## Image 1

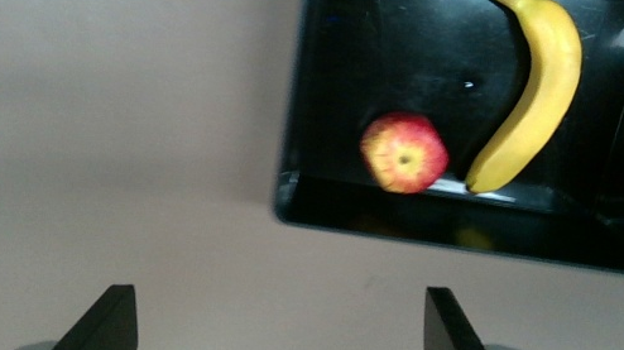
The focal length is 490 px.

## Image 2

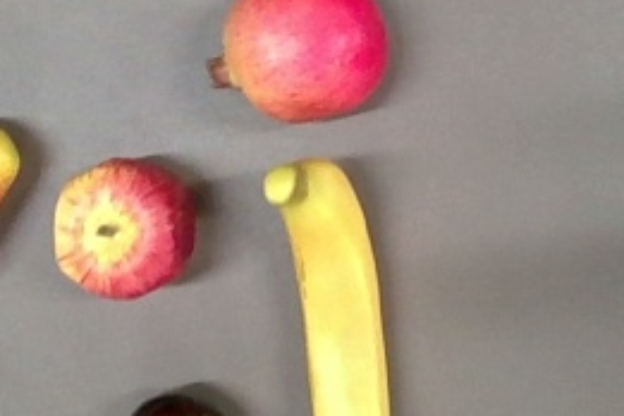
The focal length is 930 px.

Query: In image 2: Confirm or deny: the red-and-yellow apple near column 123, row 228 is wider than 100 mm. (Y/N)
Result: N
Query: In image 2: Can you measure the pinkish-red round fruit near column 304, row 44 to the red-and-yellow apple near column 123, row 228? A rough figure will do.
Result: 121 mm
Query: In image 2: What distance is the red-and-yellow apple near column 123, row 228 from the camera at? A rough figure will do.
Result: 437 mm
